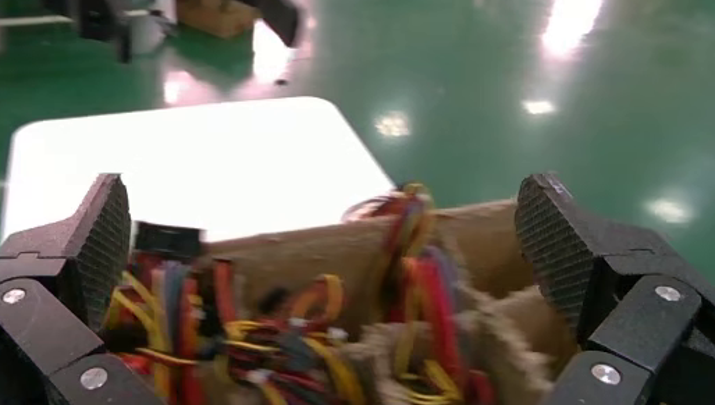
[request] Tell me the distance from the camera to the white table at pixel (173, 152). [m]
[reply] 0.98
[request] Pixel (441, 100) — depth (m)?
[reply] 2.66
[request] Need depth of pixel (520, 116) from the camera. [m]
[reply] 2.63
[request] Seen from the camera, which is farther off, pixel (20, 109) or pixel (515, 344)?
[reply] pixel (20, 109)
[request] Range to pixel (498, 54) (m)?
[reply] 3.12
